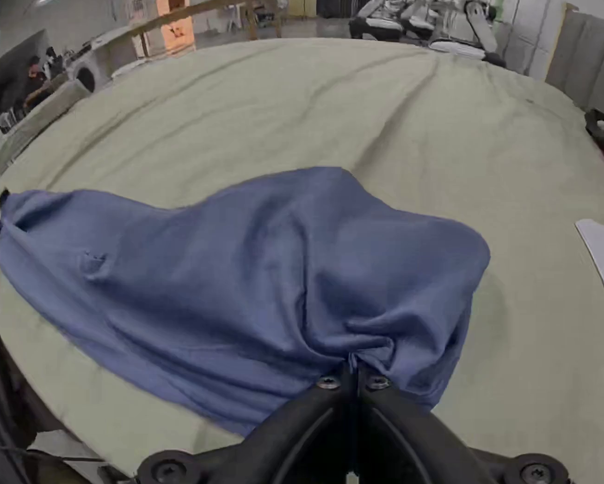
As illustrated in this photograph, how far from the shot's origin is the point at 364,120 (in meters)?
0.283

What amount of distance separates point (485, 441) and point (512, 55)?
4.013 metres

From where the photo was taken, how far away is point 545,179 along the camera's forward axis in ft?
0.664

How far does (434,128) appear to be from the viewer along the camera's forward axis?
0.269 m

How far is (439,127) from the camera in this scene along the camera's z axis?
270mm

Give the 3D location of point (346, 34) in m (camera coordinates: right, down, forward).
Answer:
(0.574, -3.724, 3.720)

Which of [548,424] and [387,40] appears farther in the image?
[387,40]

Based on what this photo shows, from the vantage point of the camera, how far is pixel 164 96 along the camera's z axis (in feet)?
1.484

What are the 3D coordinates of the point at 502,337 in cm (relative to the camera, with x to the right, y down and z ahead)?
(11.6, 5.7, 11.6)

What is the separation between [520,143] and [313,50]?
0.583 metres

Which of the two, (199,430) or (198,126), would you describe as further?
(198,126)

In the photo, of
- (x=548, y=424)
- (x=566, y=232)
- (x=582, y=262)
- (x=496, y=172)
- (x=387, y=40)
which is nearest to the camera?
(x=548, y=424)

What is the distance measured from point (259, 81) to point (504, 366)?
0.514m

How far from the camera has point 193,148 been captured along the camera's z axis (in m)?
0.277

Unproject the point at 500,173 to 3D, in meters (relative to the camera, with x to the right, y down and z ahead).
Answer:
(0.198, -0.074, 0.209)

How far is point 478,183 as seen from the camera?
20.2 centimetres

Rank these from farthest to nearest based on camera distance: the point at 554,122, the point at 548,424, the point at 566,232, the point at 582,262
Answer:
the point at 554,122
the point at 566,232
the point at 582,262
the point at 548,424

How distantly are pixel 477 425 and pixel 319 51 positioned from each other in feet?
2.568

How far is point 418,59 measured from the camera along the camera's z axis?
533 mm

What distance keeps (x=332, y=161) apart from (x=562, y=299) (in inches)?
8.89

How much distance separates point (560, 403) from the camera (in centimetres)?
8.0

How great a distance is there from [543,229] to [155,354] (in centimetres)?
35.4
